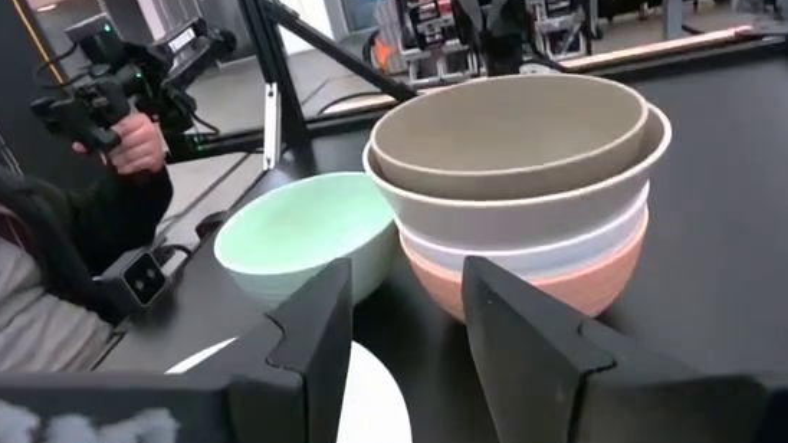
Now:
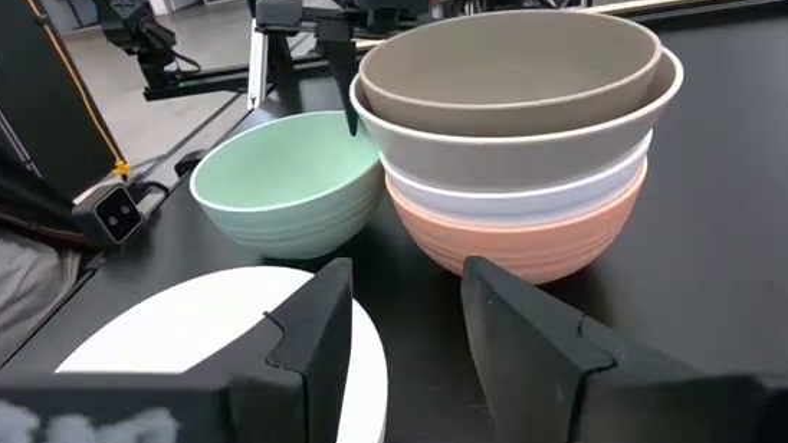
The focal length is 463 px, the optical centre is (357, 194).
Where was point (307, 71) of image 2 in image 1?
[319, 130]
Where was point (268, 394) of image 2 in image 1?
on the gripper
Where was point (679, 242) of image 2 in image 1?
[690, 286]
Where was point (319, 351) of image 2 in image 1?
on the gripper
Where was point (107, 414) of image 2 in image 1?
on the gripper
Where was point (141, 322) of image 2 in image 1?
hidden
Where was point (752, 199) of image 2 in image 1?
[759, 240]
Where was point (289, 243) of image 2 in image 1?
hidden
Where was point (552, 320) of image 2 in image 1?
on the gripper
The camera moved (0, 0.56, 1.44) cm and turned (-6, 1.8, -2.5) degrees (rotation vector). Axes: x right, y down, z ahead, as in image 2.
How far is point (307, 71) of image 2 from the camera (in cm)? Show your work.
Match in image 1: (319, 130)
Lens distortion: small
Corrected for the turn = (319, 130) rotated by (6, -1.8, 2.5) degrees = (307, 77)
Disparity in y = 77 − 71 = 6 px, too small to triangulate
Depth by eye ≈ 64.4 cm
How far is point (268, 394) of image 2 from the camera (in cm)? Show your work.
Match in image 1: it moves with the camera, so can't triangulate
Depth by eye ≈ 4.3 cm
